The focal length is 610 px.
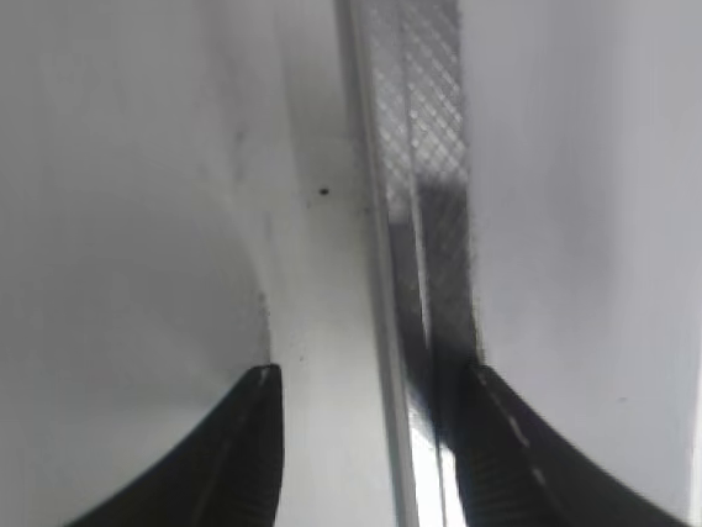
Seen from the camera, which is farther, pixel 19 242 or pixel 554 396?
pixel 554 396

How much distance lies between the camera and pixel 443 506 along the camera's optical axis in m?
0.14

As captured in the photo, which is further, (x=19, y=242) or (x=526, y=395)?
(x=526, y=395)

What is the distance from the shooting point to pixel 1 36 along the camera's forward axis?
110 mm

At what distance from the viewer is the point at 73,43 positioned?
0.363ft

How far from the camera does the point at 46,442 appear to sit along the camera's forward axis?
0.13 m

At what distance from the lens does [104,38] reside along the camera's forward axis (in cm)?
11.1

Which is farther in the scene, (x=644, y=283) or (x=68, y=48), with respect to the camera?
(x=644, y=283)

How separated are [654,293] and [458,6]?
0.254ft

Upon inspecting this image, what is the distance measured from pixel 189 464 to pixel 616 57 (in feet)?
0.36

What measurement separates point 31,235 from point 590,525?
109 millimetres

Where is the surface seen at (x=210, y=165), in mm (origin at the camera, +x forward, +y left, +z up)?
(119, 28, 19)

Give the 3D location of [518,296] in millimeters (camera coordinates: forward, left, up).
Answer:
(134, -37, -7)

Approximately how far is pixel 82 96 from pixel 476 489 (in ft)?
0.33

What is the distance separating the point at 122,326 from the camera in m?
0.13

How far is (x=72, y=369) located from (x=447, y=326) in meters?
0.08

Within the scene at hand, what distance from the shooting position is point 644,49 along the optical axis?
0.12m

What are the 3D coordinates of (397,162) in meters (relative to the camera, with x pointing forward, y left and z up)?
(0.117, -0.009, 0.020)

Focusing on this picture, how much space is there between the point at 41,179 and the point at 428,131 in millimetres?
75

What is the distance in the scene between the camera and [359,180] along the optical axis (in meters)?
0.12

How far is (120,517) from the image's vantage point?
71 mm
